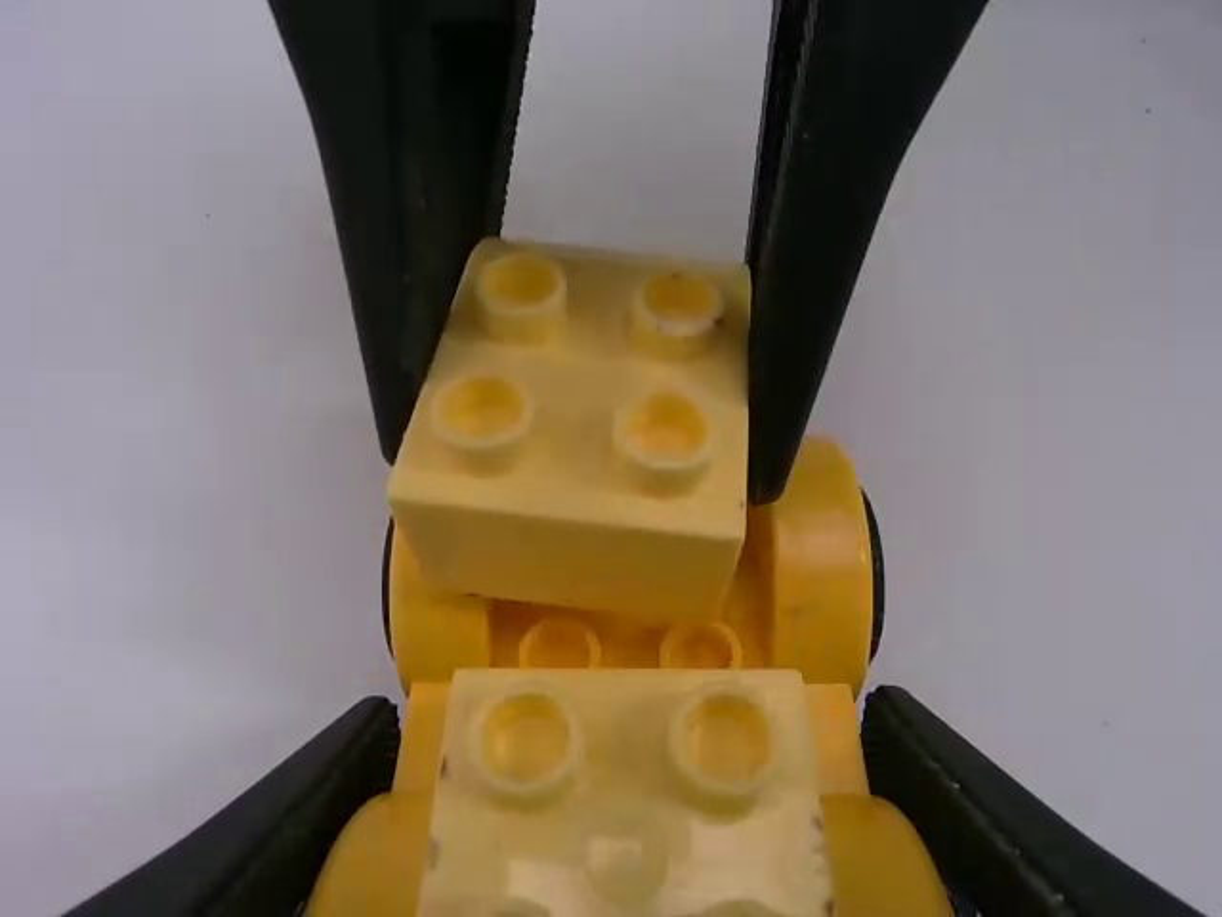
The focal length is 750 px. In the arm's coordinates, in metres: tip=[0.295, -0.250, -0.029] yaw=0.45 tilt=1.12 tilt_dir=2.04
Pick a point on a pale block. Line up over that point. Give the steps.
Pale block: pixel (573, 459)
Going straight down, the gripper lands at: (631, 736)
Error right in the picture ≈ -0.004 m
Error up in the picture ≈ 0.012 m
Picture right, in the arm's axes = (cos(yaw), sin(yaw)) = (cos(0.45), sin(0.45)) = (0.900, 0.435)
Picture up, in the arm's axes = (-sin(yaw), cos(yaw)) = (-0.435, 0.900)
Move = error right × picture right + error up × picture up = -0.004 × (0.900, 0.435) + 0.012 × (-0.435, 0.900) = (-0.009, 0.009) m
Target = tip + move = (0.295, -0.250) + (-0.009, 0.009) = (0.286, -0.241) m
Length of the move = √((-0.009)² + 0.009²) = 0.013 m
Lined up to begin with (within 0.02 m)? 0.013 < 0.02, so yes
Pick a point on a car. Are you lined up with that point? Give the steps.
Car: pixel (823, 554)
Going straight down, the gripper lands at: (631, 736)
Error right in the picture ≈ 0.023 m
Error up in the picture ≈ 0.012 m
Picture right, in the arm's axes = (cos(yaw), sin(yaw)) = (cos(0.45), sin(0.45)) = (0.900, 0.435)
Picture up, in the arm's axes = (-sin(yaw), cos(yaw)) = (-0.435, 0.900)
Move = error right × picture right + error up × picture up = 0.023 × (0.900, 0.435) + 0.012 × (-0.435, 0.900) = (0.015, 0.021) m
Target = tip + move = (0.295, -0.250) + (0.015, 0.021) = (0.310, -0.229) m
Length of the move = √(0.015² + 0.021²) = 0.026 m
Lined up (within 0.02 m)? 0.026 ≥ 0.02, so no
